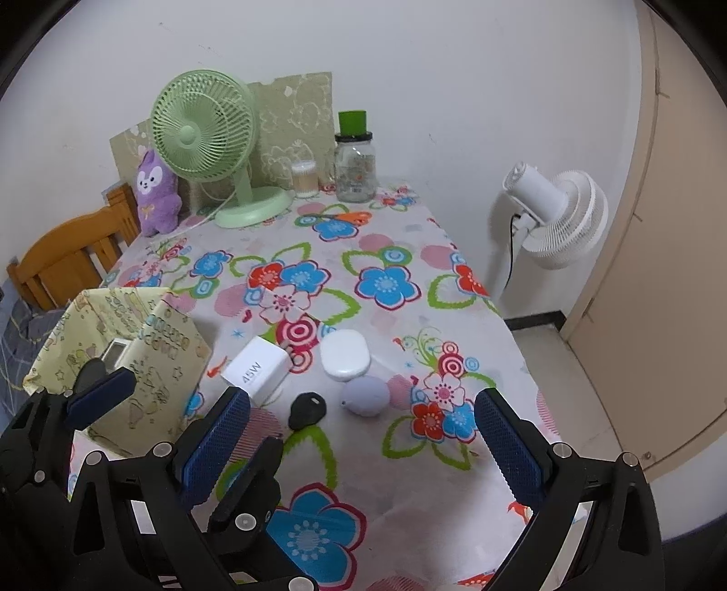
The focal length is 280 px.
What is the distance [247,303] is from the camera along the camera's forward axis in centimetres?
33.3

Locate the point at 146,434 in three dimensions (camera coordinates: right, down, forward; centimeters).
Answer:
(-17.8, 10.2, 16.4)

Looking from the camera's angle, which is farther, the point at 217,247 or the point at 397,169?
the point at 397,169

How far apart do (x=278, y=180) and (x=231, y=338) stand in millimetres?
469

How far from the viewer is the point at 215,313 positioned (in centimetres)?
32.5

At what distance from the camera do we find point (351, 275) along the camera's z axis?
0.36 meters

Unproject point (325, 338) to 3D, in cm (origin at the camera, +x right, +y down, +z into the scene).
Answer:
(-3.5, 2.6, 27.0)

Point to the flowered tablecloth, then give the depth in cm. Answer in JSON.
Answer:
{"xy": [391, 458], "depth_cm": 20.0}

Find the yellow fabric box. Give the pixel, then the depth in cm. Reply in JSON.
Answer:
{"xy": [151, 364], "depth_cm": 18.1}

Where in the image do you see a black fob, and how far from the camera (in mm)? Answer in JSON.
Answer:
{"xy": [308, 410], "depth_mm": 230}

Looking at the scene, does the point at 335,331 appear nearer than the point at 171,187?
Yes

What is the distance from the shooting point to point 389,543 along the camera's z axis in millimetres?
150

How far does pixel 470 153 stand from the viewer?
60.3 cm

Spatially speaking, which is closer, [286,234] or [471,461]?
[471,461]

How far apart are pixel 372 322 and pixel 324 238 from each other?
196 mm

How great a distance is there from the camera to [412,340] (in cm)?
28.5

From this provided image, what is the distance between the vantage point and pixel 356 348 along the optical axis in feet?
0.85

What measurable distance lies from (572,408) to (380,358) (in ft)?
3.74

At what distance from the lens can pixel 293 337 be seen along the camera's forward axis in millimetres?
293

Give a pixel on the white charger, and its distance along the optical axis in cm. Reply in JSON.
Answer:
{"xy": [256, 373], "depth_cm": 23.3}

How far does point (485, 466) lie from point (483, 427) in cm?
13.1
